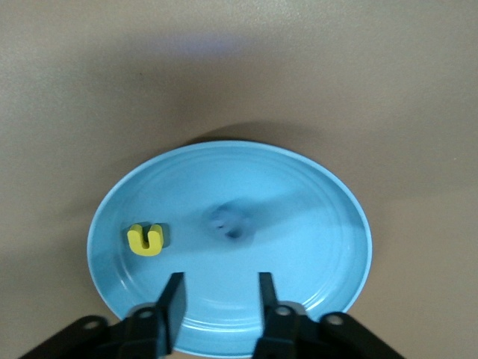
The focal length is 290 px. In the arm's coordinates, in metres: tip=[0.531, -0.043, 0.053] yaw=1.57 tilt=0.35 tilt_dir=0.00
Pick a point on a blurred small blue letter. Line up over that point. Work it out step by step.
Blurred small blue letter: at (229, 224)
Going straight down, the gripper lands at: (224, 229)
Gap right in the picture ≈ 0.004 m
Gap up in the picture ≈ 0.005 m
Picture right, in the arm's axes = (cos(yaw), sin(yaw)) = (cos(1.57), sin(1.57)) = (0.001, 1.000)
Picture up, in the arm's axes = (-sin(yaw), cos(yaw)) = (-1.000, 0.001)
Move = gap right * picture right + gap up * picture up = 0.004 * (0.001, 1.000) + 0.005 * (-1.000, 0.001) = (-0.005, 0.004) m
Goal = tip + move = (0.531, -0.043) + (-0.005, 0.004) = (0.526, -0.039) m
Distance to move = sqrt((-0.005)^2 + 0.004^2) = 0.006 m
Lined up already (within 0.02 m)? 0.006 < 0.02, so yes
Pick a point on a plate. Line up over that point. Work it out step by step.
Plate: at (314, 217)
Going straight down, the gripper lands at: (224, 229)
Gap right in the picture ≈ 0.065 m
Gap up in the picture ≈ 0.009 m
Picture right, in the arm's axes = (cos(yaw), sin(yaw)) = (cos(1.57), sin(1.57)) = (0.001, 1.000)
Picture up, in the arm's axes = (-sin(yaw), cos(yaw)) = (-1.000, 0.001)
Move = gap right * picture right + gap up * picture up = 0.065 * (0.001, 1.000) + 0.009 * (-1.000, 0.001) = (-0.009, 0.065) m
Goal = tip + move = (0.531, -0.043) + (-0.009, 0.065) = (0.522, 0.022) m
Distance to move = sqrt((-0.009)^2 + 0.065^2) = 0.066 m
Lined up already (within 0.02 m)? 0.066 >= 0.02, so no
